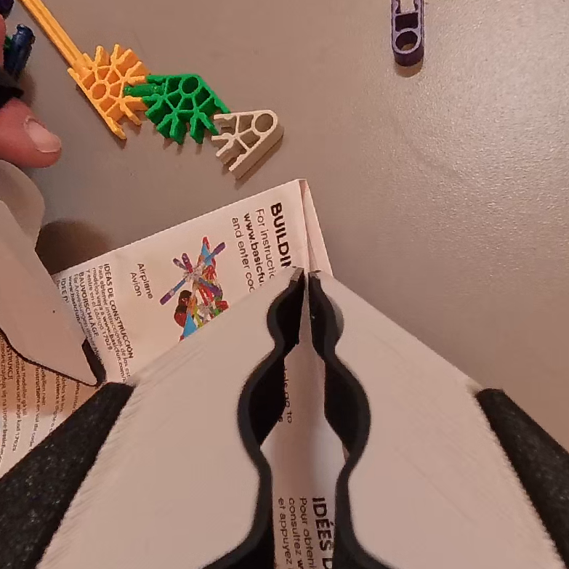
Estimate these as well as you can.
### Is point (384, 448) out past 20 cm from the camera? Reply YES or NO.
NO.

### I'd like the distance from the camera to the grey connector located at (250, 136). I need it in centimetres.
20.1 cm.

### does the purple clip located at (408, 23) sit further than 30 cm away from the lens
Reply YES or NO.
NO.

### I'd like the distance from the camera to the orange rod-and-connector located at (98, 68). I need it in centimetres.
22.9 cm.

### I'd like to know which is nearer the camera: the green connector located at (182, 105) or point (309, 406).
Point (309, 406).

